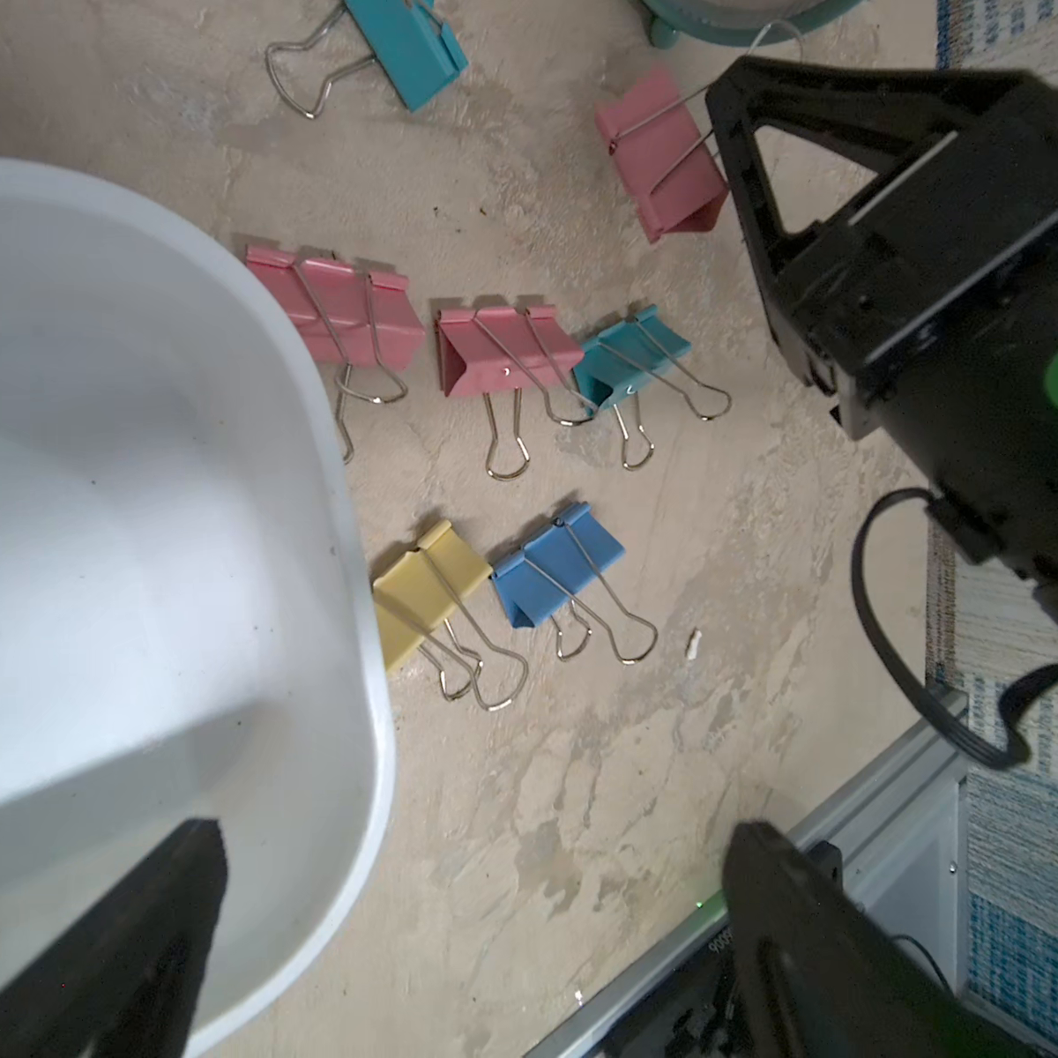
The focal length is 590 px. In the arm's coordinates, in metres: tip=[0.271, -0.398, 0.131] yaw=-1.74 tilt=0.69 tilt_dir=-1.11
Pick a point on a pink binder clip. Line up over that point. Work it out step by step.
Pink binder clip: at (506, 346)
Going straight down, the gripper lands at: (362, 731)
Gap right in the image: about 0.074 m
Gap up in the image: about 0.096 m
Image right, in the arm's axes = (cos(yaw), sin(yaw)) = (cos(-1.74), sin(-1.74)) = (-0.168, -0.986)
Image up, in the arm's axes = (-sin(yaw), cos(yaw)) = (0.986, -0.168)
Move = gap right * image right + gap up * image up = 0.074 * (-0.168, -0.986) + 0.096 * (0.986, -0.168) = (0.082, -0.089) m
Target = tip + move = (0.271, -0.398) + (0.082, -0.089) = (0.353, -0.487) m
Distance to move = sqrt(0.082^2 + (-0.089)^2) = 0.121 m
Lined up before moving (within 0.02 m)? 0.121 >= 0.02, so no
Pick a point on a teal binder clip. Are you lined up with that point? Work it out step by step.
Teal binder clip: at (418, 53)
Going straight down, the gripper lands at: (362, 731)
Gap right in the image: about 0.038 m
Gap up in the image: about 0.173 m
Image right, in the arm's axes = (cos(yaw), sin(yaw)) = (cos(-1.74), sin(-1.74)) = (-0.168, -0.986)
Image up, in the arm's axes = (-sin(yaw), cos(yaw)) = (0.986, -0.168)
Move = gap right * image right + gap up * image up = 0.038 * (-0.168, -0.986) + 0.173 * (0.986, -0.168) = (0.164, -0.067) m
Target = tip + move = (0.271, -0.398) + (0.164, -0.067) = (0.435, -0.465) m
Distance to move = sqrt(0.164^2 + (-0.067)^2) = 0.177 m
Lined up (within 0.02 m)? 0.177 >= 0.02, so no
